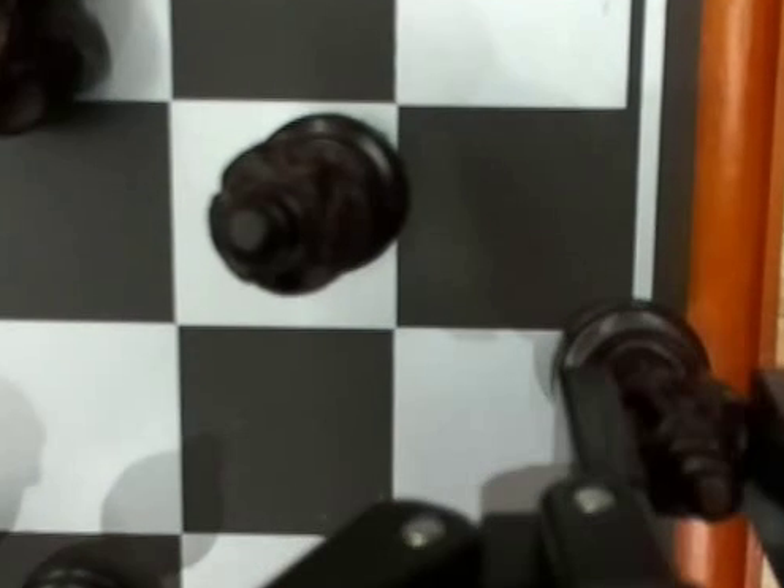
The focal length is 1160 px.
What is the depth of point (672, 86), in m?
0.199
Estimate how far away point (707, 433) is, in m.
0.166
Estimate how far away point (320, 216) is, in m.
0.154
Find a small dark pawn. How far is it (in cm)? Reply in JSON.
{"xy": [312, 192], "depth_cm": 15.3}
